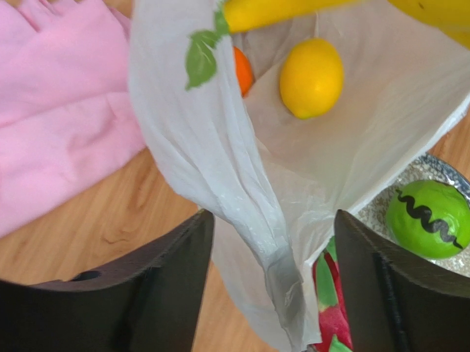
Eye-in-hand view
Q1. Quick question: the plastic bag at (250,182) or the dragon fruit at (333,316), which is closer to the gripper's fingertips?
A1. The plastic bag

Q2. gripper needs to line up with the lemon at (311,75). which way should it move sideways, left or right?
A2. Right

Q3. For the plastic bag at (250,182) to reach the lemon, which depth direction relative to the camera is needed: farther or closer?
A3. Farther

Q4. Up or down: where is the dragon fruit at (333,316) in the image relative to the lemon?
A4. Down

